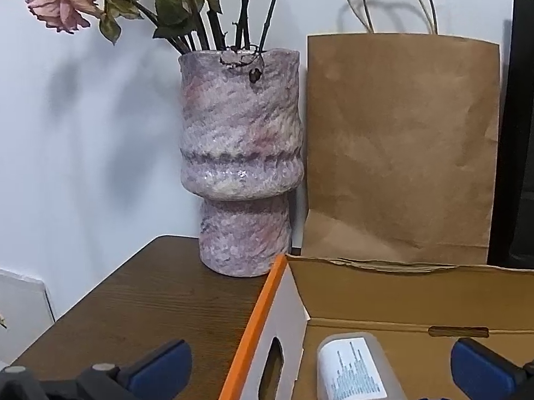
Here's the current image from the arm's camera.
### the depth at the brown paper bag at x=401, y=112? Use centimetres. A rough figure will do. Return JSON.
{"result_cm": 39}

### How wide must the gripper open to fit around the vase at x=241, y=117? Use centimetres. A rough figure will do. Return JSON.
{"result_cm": 12}

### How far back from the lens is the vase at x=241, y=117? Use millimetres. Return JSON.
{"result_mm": 362}

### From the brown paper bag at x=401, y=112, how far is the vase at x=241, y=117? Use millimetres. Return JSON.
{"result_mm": 159}

